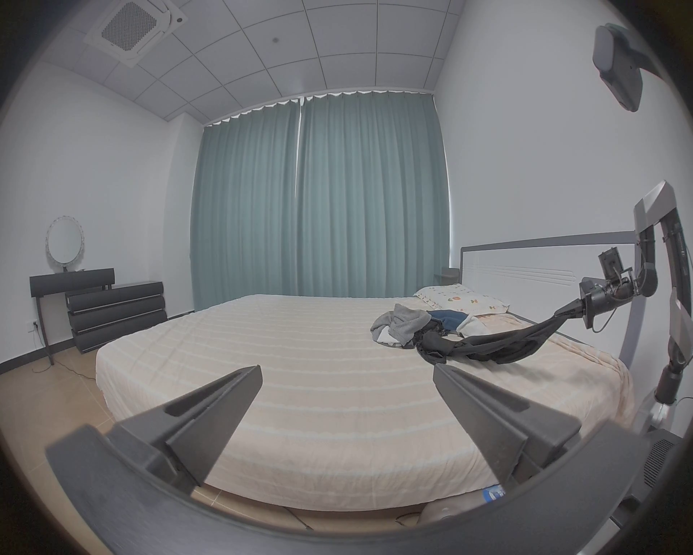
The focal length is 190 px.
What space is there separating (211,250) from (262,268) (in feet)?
2.775

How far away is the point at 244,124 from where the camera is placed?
195.9 cm

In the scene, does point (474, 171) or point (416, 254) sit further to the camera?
point (416, 254)

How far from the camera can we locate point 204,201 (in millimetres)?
2112

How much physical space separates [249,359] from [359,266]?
5.039 ft

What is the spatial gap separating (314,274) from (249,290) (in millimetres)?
874

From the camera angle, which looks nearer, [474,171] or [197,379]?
[197,379]

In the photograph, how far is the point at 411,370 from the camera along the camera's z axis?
522mm

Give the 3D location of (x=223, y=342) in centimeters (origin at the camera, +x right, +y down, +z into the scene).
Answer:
(-50.7, 27.5, 67.0)

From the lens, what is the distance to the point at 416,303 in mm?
1364

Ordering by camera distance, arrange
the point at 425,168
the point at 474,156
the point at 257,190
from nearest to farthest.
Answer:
the point at 474,156
the point at 425,168
the point at 257,190

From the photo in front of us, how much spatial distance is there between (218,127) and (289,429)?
3.554m

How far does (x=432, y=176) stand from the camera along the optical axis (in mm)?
1815

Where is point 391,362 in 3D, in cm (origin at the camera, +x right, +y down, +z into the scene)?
(15.2, 28.4, 57.5)

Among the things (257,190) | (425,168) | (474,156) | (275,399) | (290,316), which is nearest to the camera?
(275,399)

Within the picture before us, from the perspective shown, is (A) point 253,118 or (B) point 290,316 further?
(A) point 253,118

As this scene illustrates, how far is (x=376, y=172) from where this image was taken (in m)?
1.864

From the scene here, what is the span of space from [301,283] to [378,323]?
139.7cm

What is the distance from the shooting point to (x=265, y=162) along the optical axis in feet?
6.498

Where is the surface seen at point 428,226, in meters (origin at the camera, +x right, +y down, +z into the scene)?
(0.900, -0.543, 1.881)

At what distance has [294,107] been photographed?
1.871m

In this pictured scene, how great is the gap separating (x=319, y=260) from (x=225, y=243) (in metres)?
1.282

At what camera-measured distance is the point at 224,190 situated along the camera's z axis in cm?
207.0
